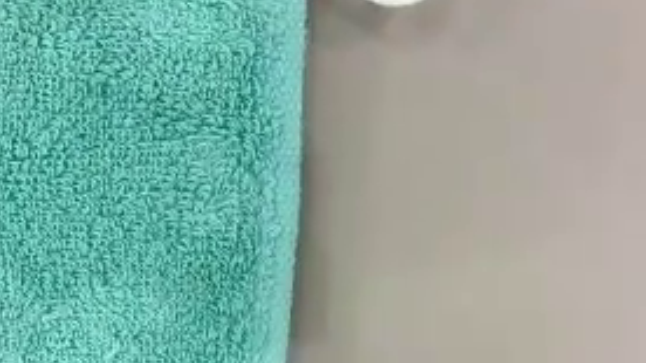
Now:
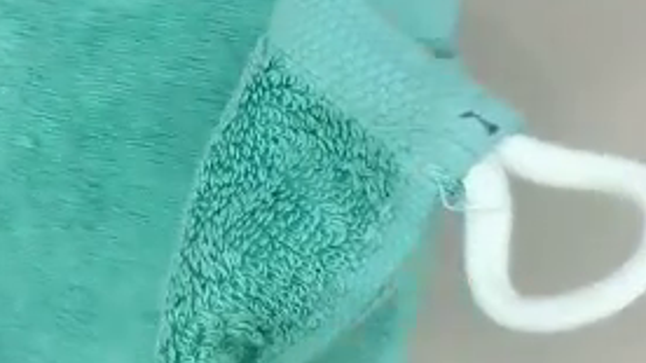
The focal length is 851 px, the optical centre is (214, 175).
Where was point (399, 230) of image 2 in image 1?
moved
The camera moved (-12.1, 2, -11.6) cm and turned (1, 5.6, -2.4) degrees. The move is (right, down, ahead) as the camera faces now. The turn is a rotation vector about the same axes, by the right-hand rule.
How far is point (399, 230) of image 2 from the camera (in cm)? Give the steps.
Same point in image 1: it moved, so can't triangulate
Depth ≈ 13.5 cm
